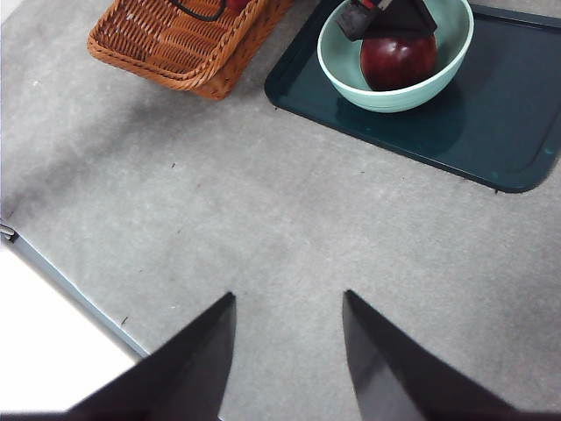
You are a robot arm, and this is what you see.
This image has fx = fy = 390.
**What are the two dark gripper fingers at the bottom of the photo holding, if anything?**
Nothing

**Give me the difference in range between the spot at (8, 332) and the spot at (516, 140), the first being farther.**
0.085 m

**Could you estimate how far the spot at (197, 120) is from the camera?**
0.432 m

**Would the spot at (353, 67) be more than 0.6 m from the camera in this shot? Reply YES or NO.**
NO

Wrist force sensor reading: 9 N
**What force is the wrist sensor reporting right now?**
The wrist force sensor is reading 9 N.

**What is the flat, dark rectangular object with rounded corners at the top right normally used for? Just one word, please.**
Carrying

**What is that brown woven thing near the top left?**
A wicker basket

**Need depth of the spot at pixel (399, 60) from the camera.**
0.315 m

